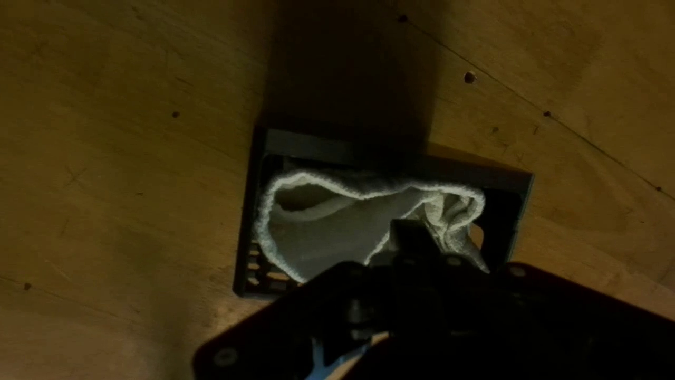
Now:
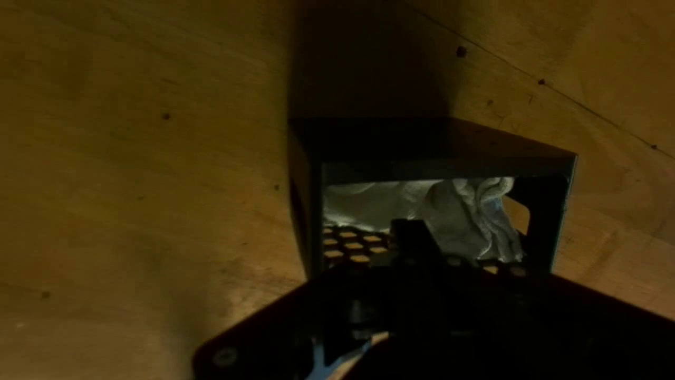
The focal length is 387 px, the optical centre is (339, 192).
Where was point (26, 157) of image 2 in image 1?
[28, 142]
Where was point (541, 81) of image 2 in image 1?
[546, 113]
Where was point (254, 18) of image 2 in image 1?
[270, 27]
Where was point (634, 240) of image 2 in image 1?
[637, 285]
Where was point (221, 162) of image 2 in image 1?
[222, 165]
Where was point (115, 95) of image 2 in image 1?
[125, 88]
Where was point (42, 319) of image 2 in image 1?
[19, 312]
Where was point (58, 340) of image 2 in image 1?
[32, 336]
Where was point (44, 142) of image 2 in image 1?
[48, 128]
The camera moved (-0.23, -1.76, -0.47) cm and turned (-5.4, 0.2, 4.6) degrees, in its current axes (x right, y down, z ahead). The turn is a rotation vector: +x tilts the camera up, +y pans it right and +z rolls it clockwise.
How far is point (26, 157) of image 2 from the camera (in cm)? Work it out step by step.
In image 1: (28, 142)
Lens distortion: small
Corrected for the turn = (28, 142) rotated by (5.4, -0.2, -4.6) degrees = (17, 130)
Shift in y = 130 - 157 = -27 px
Pixels from centre = 130 - 192 = -62 px
Depth = (focal length * move down - pixels from centre * move ahead) / shift = (387 * (-1.76) - (-62) * (-0.47)) / (-27) = (-681.12 - 29.14) / (-27) = -710.26 / (-27) = 26.3 cm
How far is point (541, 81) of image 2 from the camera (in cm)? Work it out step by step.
In image 1: (546, 113)
Lens distortion: small
Corrected for the turn = (546, 113) rotated by (5.4, -0.2, -4.6) degrees = (541, 57)
Shift in y = 57 - 81 = -24 px
Pixels from centre = 57 - 192 = -135 px
Depth = (focal length * move down - pixels from centre * move ahead) / shift = (387 * (-1.76) - (-135) * (-0.47)) / (-24) = (-681.12 - 63.45) / (-24) = -744.57 / (-24) = 31.0 cm
